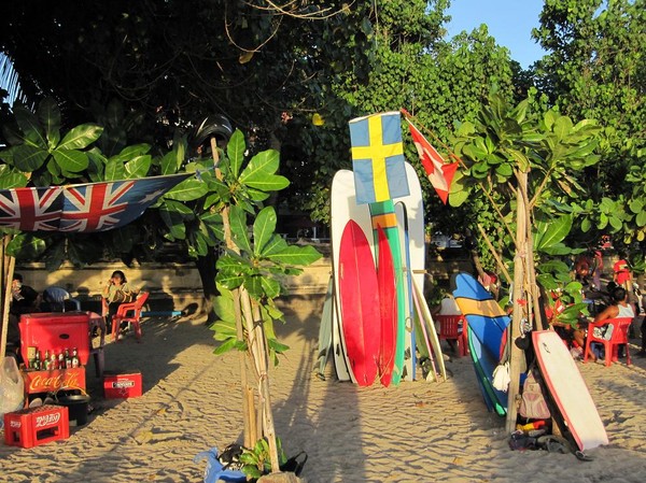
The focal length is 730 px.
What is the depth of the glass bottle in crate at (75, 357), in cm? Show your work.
Endpoints: (74, 348), (75, 367)
Actual size ≈ 20.2 cm
Size in the image = sqrt((75 - 74)^2 + (367 - 348)^2) = 19 px
Distance = focal length * actual size / size in the image = 730 * 20.2 / 19 = 776.1 cm
